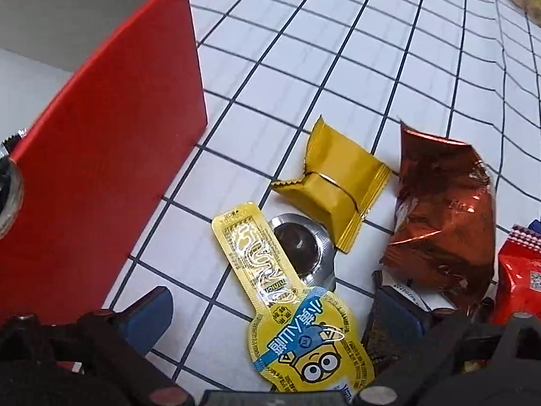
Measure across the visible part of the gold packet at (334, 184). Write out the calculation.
Physical size ≈ 4.7 cm
Edges: (310, 217), (361, 147)
Apparent size = √((361 − 310)² + (217 − 147)²) = 87 px
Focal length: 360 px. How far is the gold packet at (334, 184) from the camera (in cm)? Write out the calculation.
Distance from the camera = focal length × physical size ÷ apparent size = 360 × 4.7 ÷ 87 = 19.4 cm
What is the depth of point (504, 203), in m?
0.210
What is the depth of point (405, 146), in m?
0.176
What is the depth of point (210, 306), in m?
0.176
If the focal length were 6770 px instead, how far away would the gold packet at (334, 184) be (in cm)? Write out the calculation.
Distance from the camera = focal length × physical size ÷ apparent size = 6770 × 4.7 ÷ 87 = 365.7 cm
